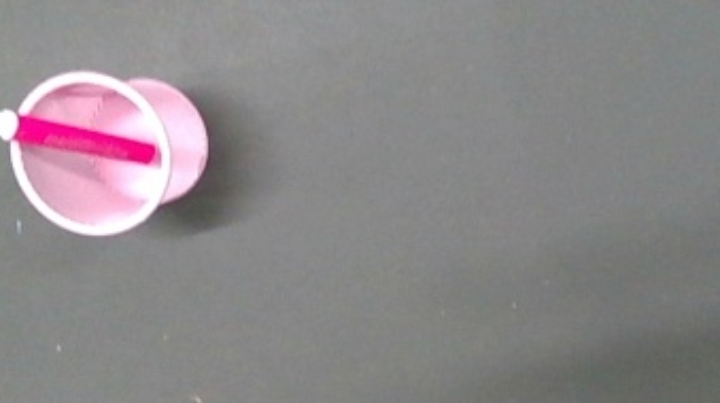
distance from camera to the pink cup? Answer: 0.51 m
